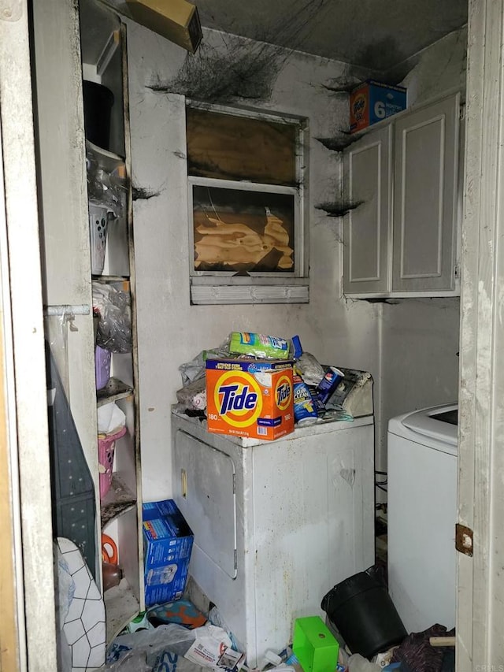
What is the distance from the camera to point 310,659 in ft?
5.52

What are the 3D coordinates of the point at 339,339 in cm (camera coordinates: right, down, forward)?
(52, 2, 274)

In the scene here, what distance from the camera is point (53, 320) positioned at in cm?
139

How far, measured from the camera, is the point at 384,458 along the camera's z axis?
110 inches

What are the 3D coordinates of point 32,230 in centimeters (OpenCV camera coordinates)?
(-29, -14, 61)

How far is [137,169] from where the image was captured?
215 centimetres

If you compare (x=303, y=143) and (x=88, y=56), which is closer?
(x=88, y=56)

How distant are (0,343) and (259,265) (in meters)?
1.99

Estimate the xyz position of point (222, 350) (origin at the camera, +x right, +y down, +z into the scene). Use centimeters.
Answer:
(-14, 7, 215)

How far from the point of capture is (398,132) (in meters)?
2.26

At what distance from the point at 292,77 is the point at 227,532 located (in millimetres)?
2286

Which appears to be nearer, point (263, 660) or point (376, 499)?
point (263, 660)

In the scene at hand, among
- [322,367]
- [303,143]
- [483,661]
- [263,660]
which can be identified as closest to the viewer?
[483,661]

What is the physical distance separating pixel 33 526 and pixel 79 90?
4.23 ft

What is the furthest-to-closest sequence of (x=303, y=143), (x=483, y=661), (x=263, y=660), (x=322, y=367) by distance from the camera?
(x=303, y=143), (x=322, y=367), (x=263, y=660), (x=483, y=661)

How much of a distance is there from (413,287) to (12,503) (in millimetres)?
2000

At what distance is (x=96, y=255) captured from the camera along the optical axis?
176 centimetres

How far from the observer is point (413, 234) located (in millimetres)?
2223

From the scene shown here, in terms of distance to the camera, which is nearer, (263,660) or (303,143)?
(263,660)

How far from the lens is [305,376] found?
2094 mm

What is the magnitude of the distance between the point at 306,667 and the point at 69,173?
189 centimetres

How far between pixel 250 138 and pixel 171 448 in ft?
5.45

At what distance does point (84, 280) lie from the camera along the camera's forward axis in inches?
58.4
